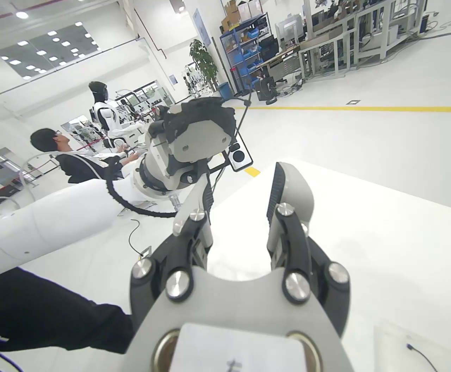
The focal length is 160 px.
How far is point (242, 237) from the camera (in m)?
0.399
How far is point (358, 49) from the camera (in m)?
2.838
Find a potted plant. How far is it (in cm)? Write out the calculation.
Pixel: (204, 62)
Opposite edges: (197, 68), (212, 60)
Apparent size = √((212 − 197)² + (68 − 60)²) = 17 px
Physical size ≈ 50.8 cm
Depth = focal length × physical size / apparent size = 160 × 50.8 / 17 = 478.1 cm
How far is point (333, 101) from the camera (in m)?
2.281
